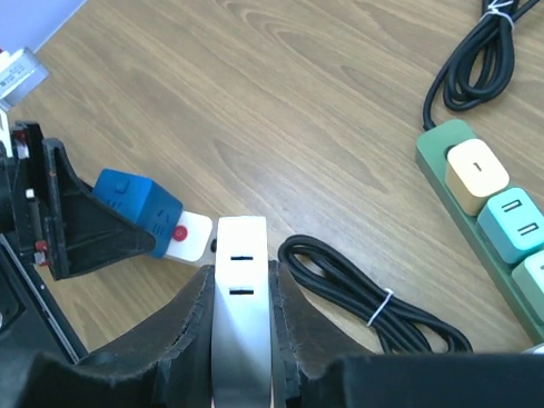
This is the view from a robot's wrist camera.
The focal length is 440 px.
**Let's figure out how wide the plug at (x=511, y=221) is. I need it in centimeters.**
It's about 3.7 cm across.

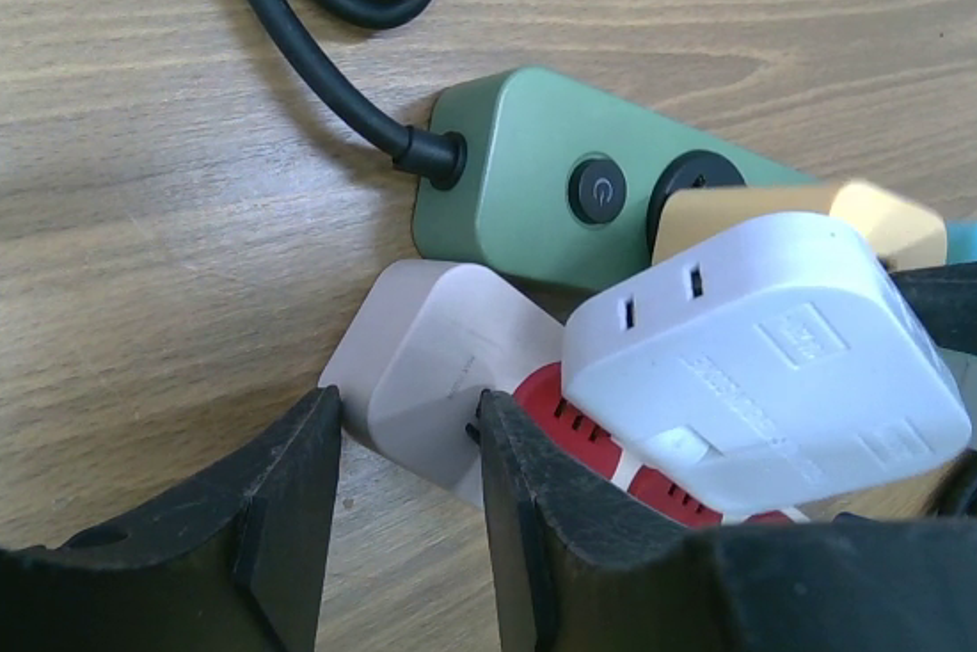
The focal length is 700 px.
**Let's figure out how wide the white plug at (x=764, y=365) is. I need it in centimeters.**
It's about 5.3 cm across.

